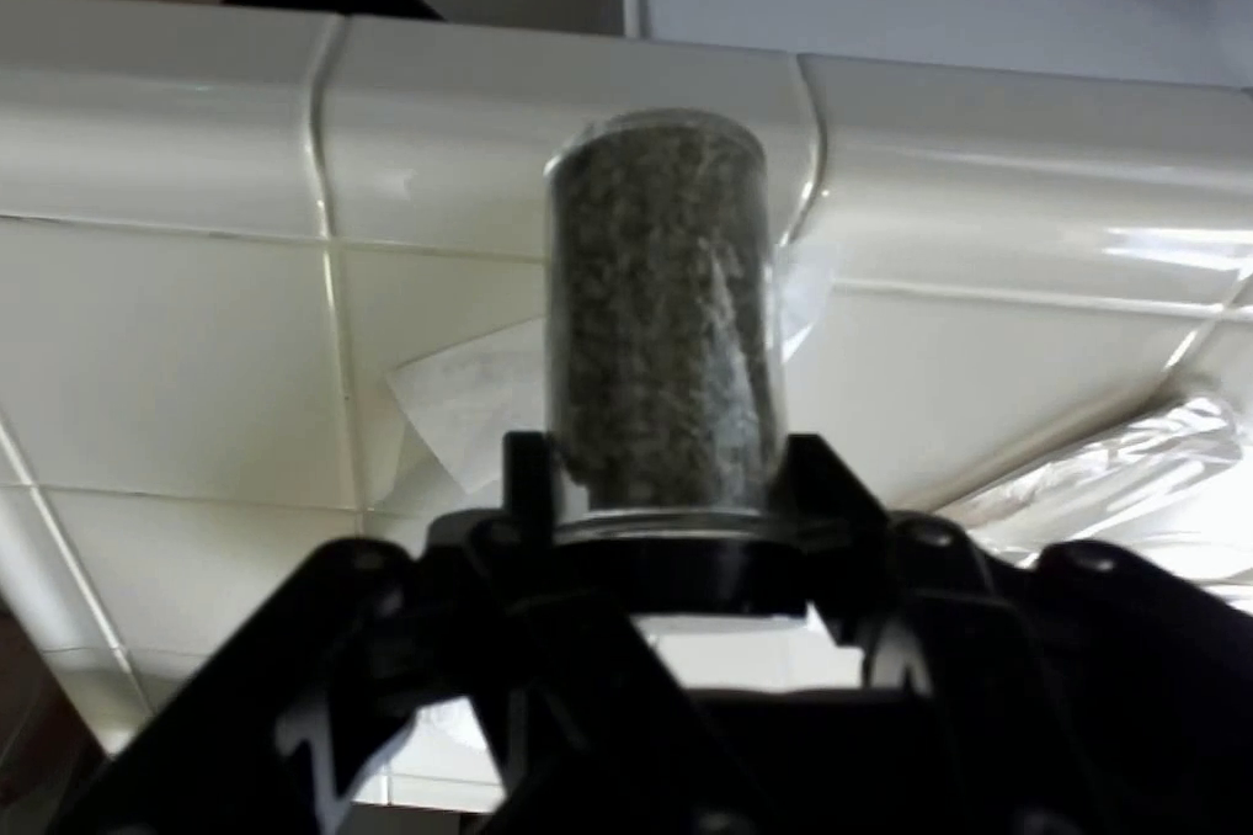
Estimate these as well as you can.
> camera to the spice bottle distance pls
Answer in inches. Leave out the unit.
5.5
> Exceeds 4 inches in width: the spice bottle?
No
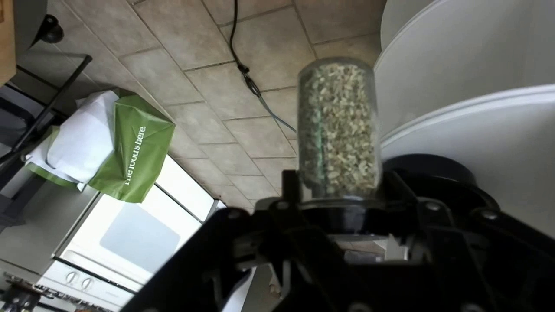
> camera to the spice bottle distance pls
Answer in inches. Leave out the unit.
5.5
